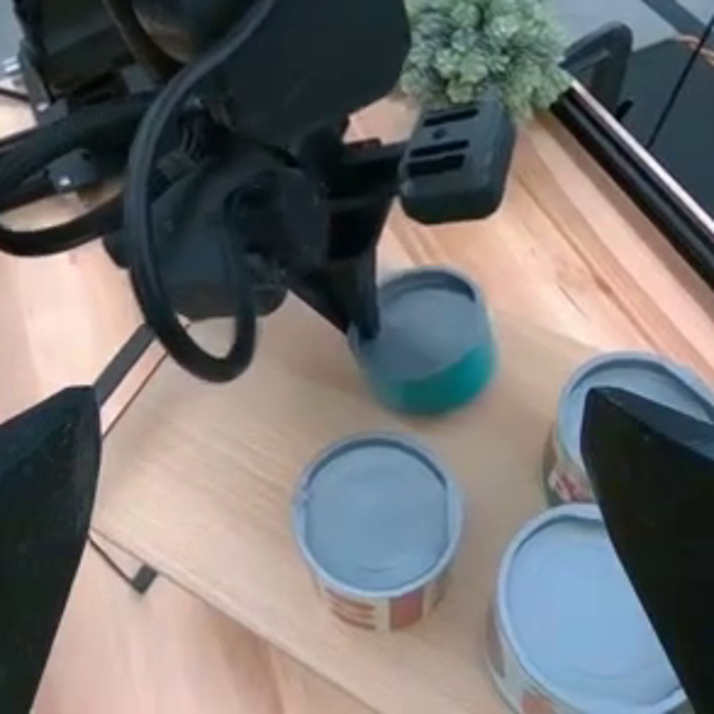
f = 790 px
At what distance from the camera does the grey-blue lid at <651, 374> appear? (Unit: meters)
The grey-blue lid at <651, 374> sits about 0.32 m away.
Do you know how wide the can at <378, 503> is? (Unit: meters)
It measures about 0.06 m.
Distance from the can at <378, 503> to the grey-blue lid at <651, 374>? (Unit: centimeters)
Somewhere around 12 cm.
